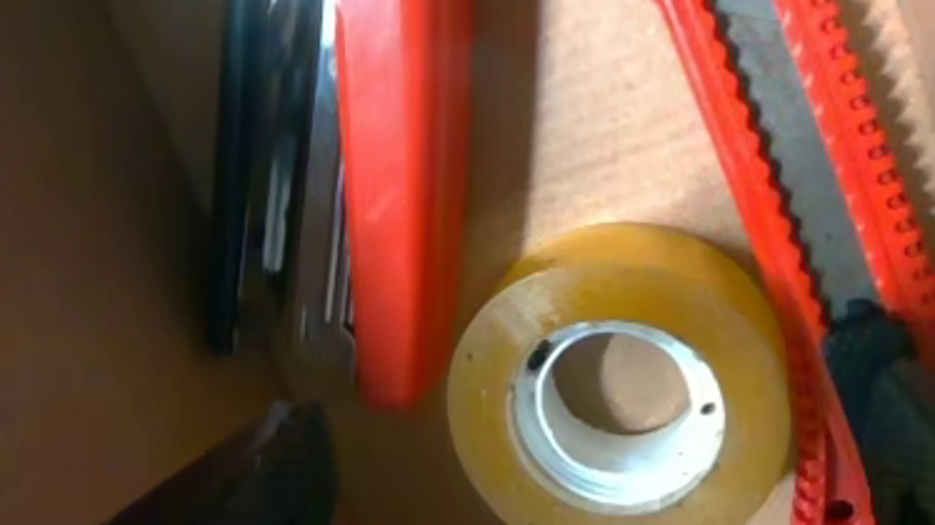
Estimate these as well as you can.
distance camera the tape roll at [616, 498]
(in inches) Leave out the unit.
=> 5.4
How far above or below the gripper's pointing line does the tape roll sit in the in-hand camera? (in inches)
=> 1.5 down
